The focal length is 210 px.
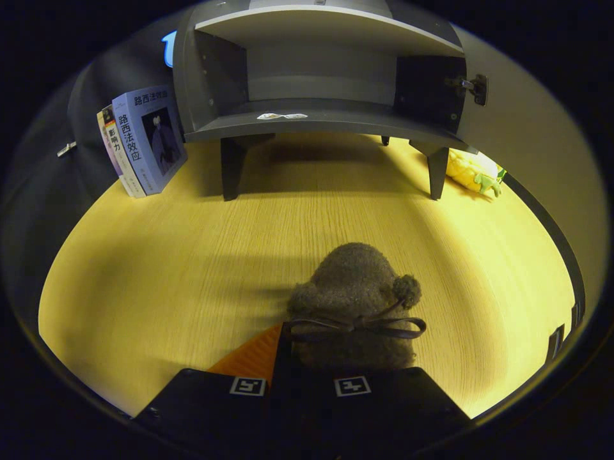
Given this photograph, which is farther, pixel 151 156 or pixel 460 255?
pixel 151 156

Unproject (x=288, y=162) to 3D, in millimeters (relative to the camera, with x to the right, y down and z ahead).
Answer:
(-33, -140, 359)

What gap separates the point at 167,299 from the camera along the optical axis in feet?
0.561

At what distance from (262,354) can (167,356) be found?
0.125m

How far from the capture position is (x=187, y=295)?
0.582ft

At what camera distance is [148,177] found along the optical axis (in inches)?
11.58

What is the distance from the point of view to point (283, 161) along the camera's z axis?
0.363m

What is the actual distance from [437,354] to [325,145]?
453 millimetres

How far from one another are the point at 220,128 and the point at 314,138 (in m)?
0.303

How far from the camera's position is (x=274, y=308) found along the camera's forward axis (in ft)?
0.571

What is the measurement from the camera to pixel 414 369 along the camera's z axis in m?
0.062

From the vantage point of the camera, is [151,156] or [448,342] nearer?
[448,342]

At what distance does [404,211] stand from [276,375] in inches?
10.65

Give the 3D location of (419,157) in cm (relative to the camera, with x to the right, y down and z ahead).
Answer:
(26.2, -19.7, 41.1)

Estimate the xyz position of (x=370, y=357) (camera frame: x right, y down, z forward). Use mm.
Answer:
(33, 76, 86)

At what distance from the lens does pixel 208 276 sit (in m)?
0.196

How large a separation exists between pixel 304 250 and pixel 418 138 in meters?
0.201

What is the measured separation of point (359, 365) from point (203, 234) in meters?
0.232

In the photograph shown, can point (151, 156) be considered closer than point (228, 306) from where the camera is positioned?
No

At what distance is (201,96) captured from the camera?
182 mm

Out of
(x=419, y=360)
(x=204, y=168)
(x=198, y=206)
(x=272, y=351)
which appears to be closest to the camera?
(x=272, y=351)

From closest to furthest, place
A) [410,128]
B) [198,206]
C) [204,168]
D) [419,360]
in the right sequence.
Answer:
[419,360]
[410,128]
[198,206]
[204,168]

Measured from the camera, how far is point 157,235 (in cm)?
23.8
